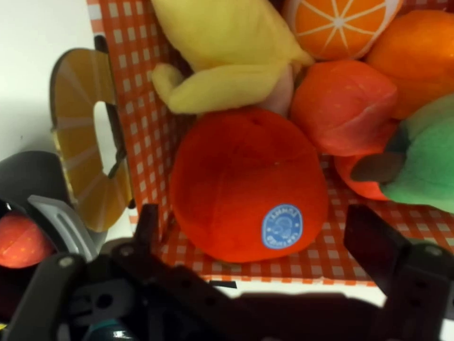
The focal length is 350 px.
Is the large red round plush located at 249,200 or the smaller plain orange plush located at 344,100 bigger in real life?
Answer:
The large red round plush
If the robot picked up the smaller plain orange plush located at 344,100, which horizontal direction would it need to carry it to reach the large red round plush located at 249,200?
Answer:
Left
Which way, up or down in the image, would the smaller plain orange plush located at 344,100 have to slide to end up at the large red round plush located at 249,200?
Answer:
Down
